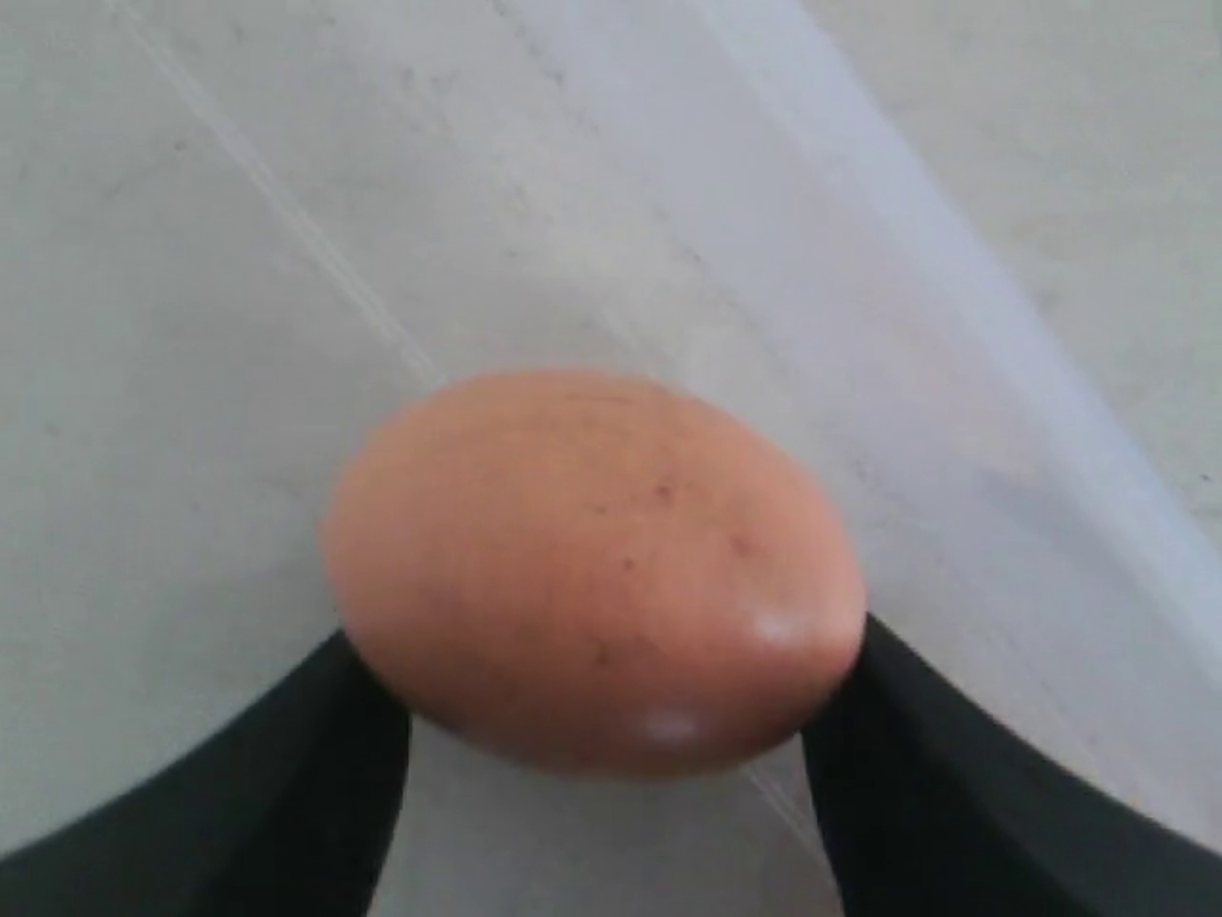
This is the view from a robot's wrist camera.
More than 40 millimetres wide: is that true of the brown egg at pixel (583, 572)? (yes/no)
yes
